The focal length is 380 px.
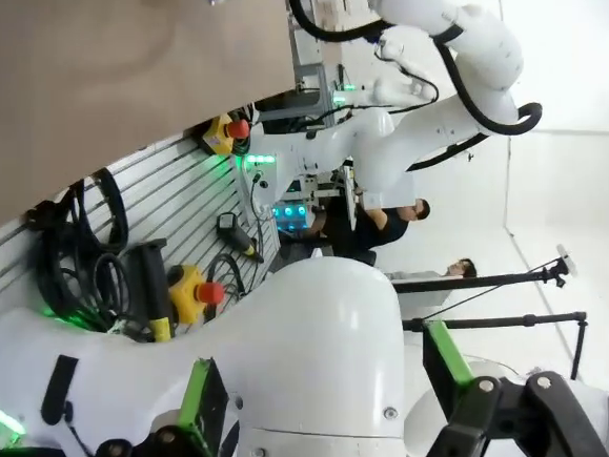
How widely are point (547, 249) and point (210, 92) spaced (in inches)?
182.00

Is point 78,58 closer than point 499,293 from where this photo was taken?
Yes

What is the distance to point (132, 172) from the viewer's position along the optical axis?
572 mm

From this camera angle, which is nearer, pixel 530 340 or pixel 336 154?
pixel 336 154

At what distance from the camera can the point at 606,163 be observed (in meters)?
3.860

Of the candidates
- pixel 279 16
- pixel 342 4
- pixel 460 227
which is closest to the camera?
pixel 279 16

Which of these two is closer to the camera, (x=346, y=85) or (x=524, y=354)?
(x=524, y=354)

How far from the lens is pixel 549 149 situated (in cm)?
408.6

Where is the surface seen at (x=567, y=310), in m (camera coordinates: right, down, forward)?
(2.518, 0.781, 2.989)

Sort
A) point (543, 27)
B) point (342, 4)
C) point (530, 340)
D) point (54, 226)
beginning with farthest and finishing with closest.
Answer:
point (543, 27), point (530, 340), point (342, 4), point (54, 226)

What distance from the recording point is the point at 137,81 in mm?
392

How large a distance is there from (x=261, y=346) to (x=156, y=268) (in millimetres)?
388

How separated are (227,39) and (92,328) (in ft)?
1.739

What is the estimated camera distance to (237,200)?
3.153ft

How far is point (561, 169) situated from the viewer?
13.575 ft

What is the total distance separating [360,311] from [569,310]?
3.770 meters

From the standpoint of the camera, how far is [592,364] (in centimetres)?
234.2

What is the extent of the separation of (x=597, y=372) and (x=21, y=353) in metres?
3.447

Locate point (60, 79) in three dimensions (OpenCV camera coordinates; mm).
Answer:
(-223, -137, 280)

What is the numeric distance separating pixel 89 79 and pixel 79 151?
76 millimetres

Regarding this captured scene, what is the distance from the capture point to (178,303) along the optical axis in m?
0.611

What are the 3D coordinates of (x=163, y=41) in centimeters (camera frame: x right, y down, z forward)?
(-18.4, -24.6, 43.6)

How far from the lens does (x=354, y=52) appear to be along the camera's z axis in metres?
3.702
